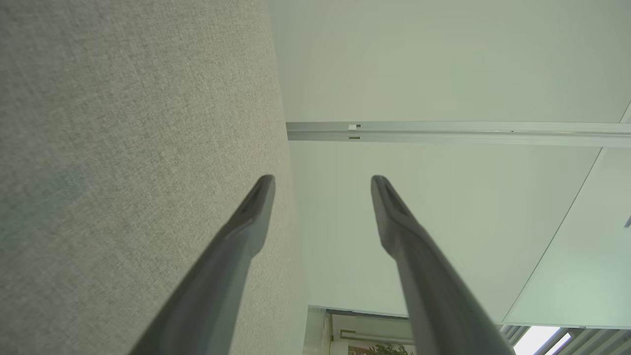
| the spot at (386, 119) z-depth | 27 inches. |
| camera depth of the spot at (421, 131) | 27 inches. |
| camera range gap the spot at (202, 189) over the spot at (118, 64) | 3 inches. |
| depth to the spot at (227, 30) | 8 inches. |
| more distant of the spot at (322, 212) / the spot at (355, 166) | The spot at (322, 212). |
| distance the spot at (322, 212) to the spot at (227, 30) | 30 inches. |
